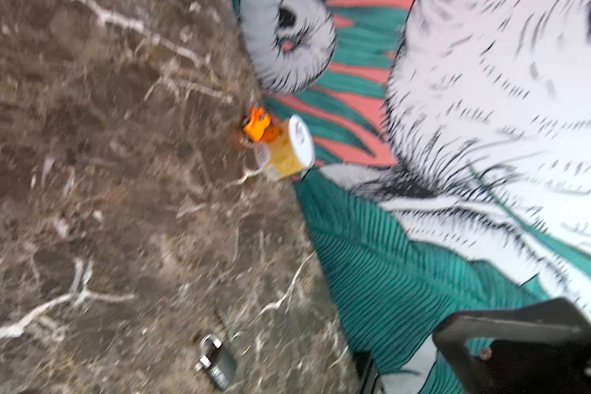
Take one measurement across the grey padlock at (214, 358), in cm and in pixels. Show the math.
True size ~ 4.8 cm
Edge pixels: (200, 341), (232, 380)
Size in pixels = sqrt((232 - 200)**2 + (380 - 341)**2) = 50 px
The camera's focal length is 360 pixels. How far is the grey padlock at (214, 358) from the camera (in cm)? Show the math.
Distance from the camera = focal length * true size / size in pixels = 360 * 4.8 / 50 = 34.6 cm
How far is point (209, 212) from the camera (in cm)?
41.1
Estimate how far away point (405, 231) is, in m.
0.640
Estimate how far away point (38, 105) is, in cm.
27.2
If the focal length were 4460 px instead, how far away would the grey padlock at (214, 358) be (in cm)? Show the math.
Distance from the camera = focal length * true size / size in pixels = 4460 * 4.8 / 50 = 428.2 cm
